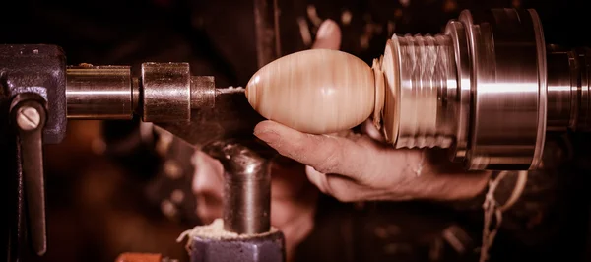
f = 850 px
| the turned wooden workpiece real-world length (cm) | 9 |
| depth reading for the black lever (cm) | 52 |
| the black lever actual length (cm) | 10 |
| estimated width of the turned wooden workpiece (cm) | 6 |
